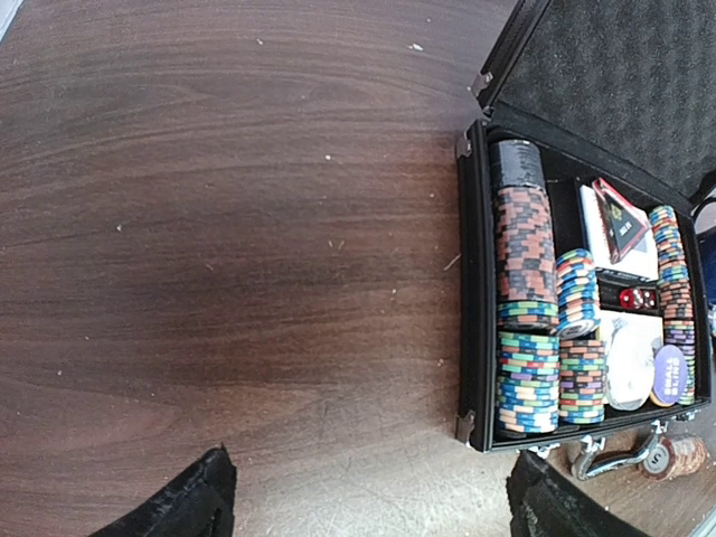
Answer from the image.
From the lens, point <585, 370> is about 19.3 cm away.
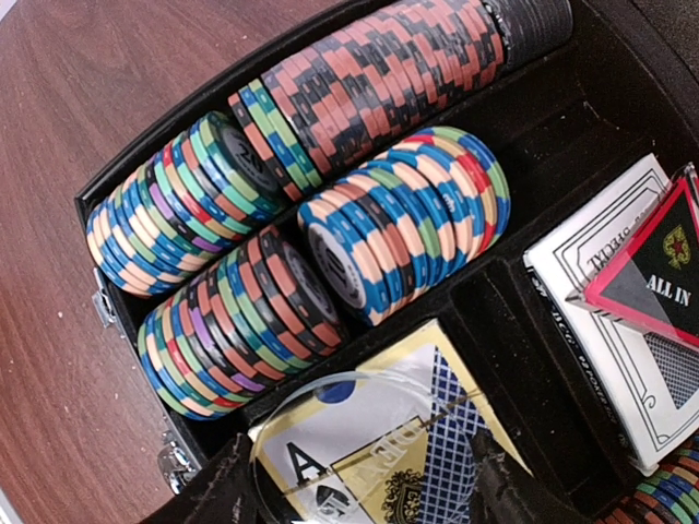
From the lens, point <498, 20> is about 9.1 cm away.
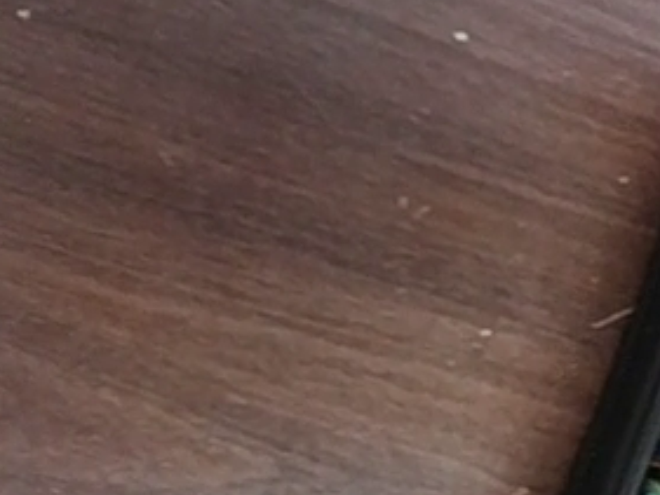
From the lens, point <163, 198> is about 21.0 cm away.
